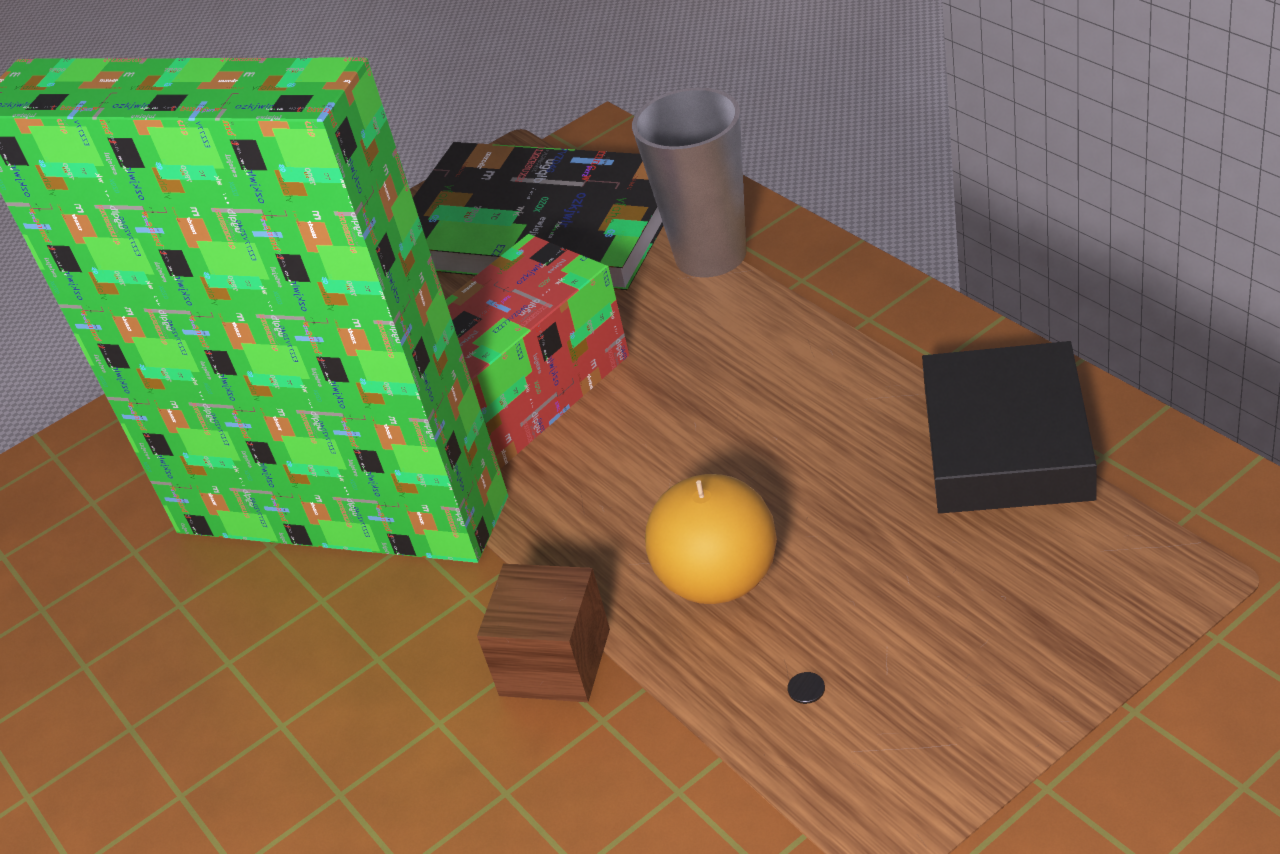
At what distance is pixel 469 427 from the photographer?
91.4cm

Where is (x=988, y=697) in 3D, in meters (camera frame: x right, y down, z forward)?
(0.166, 0.129, 0.812)

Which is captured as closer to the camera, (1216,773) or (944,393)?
(1216,773)

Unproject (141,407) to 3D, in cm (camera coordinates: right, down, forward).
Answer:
(-27.0, -1.1, 92.3)

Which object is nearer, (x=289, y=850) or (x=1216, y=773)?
(x=1216, y=773)

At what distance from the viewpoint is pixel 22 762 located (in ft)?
2.923

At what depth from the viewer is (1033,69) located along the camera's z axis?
142.3 cm

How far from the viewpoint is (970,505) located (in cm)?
89.8

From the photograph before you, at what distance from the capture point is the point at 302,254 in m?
0.806

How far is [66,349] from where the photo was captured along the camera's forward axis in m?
2.693

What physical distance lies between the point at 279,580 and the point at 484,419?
0.146 meters

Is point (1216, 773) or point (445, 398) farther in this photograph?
point (445, 398)

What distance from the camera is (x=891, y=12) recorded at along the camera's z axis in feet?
9.854

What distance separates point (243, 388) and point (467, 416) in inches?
4.63

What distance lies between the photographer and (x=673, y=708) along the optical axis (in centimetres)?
84.0

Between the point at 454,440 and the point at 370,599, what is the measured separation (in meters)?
0.107

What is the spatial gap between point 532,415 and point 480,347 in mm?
57
